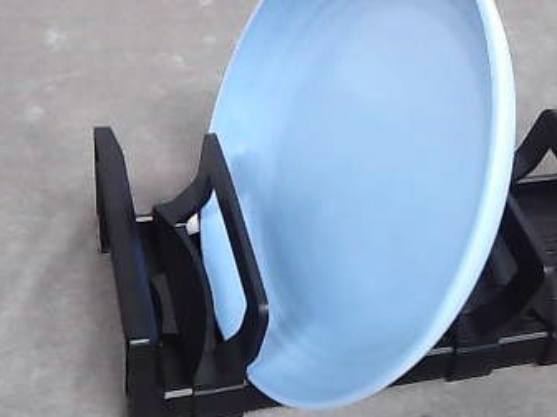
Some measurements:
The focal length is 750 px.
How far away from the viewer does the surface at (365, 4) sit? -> approx. 13.3 inches
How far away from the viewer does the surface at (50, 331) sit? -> approx. 14.4 inches
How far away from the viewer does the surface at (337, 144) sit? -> approx. 13.8 inches
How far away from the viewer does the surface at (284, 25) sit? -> approx. 14.7 inches
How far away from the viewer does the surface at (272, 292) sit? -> approx. 14.4 inches
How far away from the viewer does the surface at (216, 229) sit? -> approx. 15.4 inches
